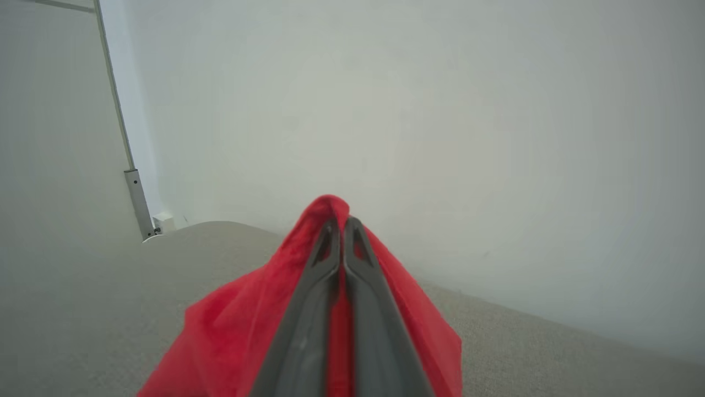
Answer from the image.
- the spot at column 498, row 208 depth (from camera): 471 mm.
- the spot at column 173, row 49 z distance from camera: 754 mm.
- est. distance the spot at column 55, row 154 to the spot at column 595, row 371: 1212 mm.
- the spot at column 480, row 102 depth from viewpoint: 438 mm.
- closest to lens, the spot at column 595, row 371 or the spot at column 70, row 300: The spot at column 595, row 371.
